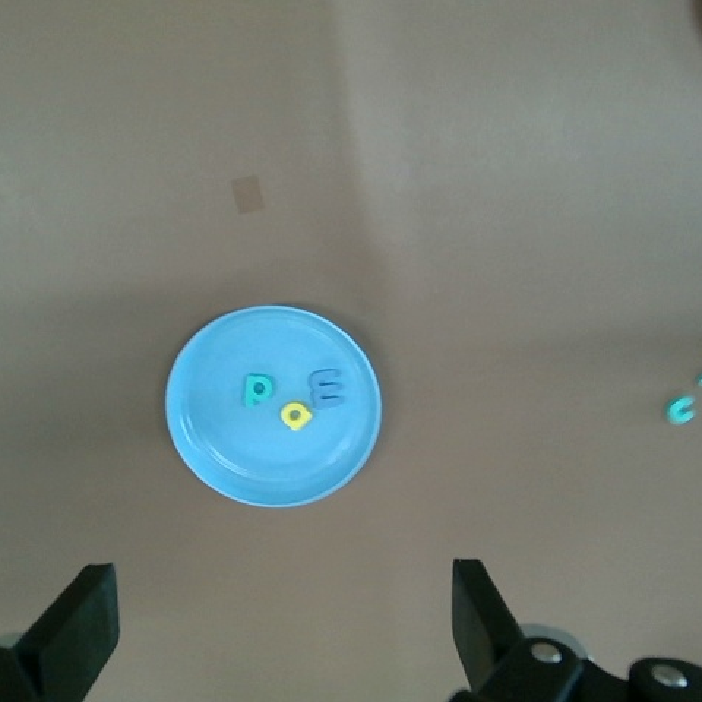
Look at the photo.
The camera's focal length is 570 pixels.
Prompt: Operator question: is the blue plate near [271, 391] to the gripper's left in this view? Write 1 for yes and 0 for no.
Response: 1

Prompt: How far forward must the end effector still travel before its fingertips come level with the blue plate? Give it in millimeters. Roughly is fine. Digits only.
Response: 372

